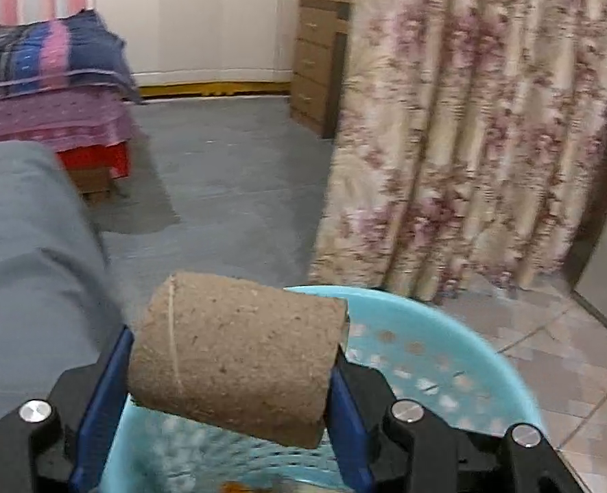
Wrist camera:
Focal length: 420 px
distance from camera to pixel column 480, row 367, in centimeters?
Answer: 27.0 cm
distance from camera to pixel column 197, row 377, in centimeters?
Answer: 9.7 cm
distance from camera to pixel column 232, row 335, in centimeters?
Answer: 10.2 cm
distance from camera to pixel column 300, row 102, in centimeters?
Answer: 226.4 cm
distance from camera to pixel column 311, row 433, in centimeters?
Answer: 9.7 cm
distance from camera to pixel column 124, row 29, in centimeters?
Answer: 212.5 cm
